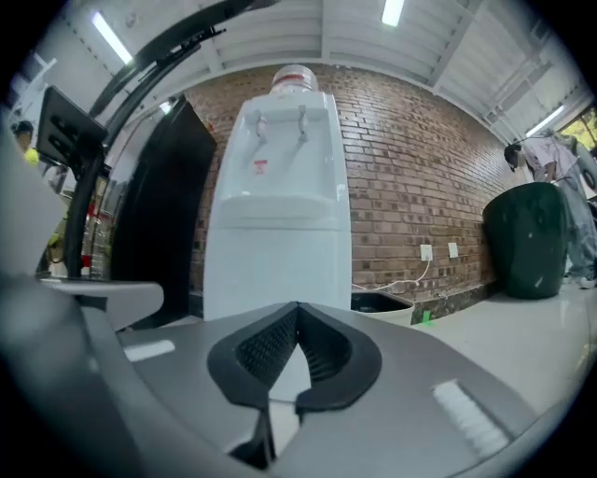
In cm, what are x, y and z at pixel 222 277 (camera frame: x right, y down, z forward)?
(-15.1, 8.3, 25.1)

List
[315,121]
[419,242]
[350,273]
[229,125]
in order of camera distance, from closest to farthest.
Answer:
[350,273], [315,121], [419,242], [229,125]

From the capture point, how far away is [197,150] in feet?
1.919

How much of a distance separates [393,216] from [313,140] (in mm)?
584

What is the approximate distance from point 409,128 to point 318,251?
4.248 ft

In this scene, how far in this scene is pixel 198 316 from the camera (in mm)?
575

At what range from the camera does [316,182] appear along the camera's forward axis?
0.977ft

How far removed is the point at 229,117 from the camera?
0.817 m

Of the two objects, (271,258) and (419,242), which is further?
(419,242)

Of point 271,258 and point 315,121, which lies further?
point 315,121

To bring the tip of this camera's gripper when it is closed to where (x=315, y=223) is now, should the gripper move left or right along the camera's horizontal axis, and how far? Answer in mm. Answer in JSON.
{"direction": "right", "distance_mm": 37}

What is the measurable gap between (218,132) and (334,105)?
91.4 centimetres

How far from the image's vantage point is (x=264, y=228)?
0.852 ft

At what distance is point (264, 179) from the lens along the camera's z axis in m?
0.314

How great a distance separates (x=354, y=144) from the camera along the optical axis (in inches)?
29.05

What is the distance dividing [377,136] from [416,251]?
2.474 ft

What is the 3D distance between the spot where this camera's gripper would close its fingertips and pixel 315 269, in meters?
0.141

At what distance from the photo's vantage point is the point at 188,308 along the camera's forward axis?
573 millimetres

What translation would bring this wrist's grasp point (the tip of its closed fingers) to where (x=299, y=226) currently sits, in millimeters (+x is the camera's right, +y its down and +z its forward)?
(8, -70, 149)

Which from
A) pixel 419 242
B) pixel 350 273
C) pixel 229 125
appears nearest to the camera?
pixel 350 273

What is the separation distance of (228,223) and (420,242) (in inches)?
34.50

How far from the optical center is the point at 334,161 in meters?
0.276

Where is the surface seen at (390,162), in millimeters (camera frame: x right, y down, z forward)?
(552, -439, 710)

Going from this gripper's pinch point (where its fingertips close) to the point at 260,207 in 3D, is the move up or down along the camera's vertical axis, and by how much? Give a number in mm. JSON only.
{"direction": "up", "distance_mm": 104}

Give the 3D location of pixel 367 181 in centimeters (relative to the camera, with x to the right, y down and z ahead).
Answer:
(36.8, -29.2, 69.4)

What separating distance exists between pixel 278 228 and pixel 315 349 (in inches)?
8.09
